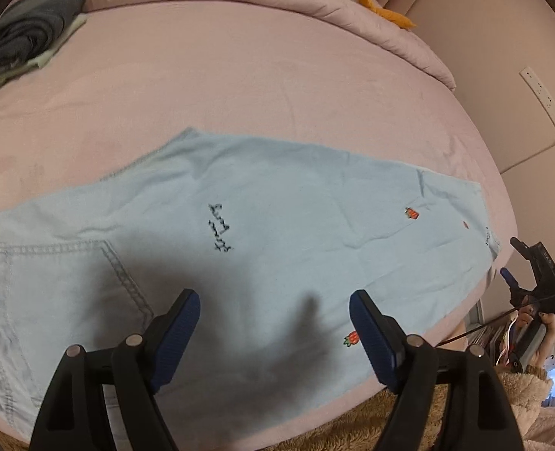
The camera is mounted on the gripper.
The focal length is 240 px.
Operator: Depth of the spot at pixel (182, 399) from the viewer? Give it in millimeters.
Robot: 107 millimeters
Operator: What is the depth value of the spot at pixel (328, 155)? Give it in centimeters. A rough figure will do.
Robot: 22 centimeters
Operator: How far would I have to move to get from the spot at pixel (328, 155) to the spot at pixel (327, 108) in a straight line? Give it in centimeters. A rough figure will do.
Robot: 8 centimeters
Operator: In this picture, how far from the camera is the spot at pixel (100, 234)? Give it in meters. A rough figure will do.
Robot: 0.12 meters
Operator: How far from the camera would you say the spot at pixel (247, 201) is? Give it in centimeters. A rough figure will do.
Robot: 17 centimeters
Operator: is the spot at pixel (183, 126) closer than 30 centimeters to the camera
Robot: Yes
